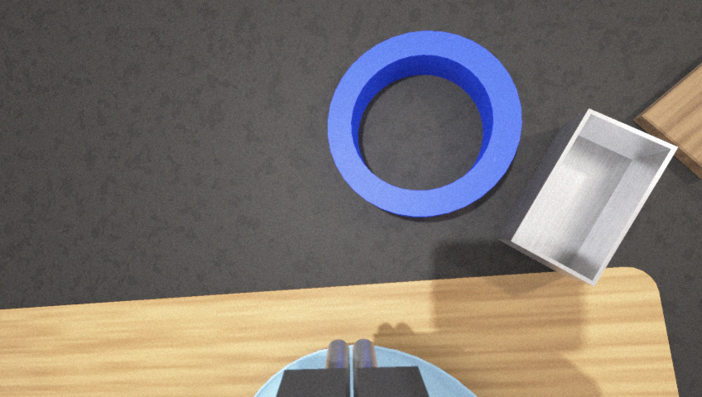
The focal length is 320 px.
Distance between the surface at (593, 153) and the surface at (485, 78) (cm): 7.4
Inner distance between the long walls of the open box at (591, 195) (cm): 3.7
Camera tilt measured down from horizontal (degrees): 78
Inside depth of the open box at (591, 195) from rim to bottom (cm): 2.6
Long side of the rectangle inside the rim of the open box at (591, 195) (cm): 7.0
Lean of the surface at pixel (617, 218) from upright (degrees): 0
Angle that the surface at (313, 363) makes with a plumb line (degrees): 61
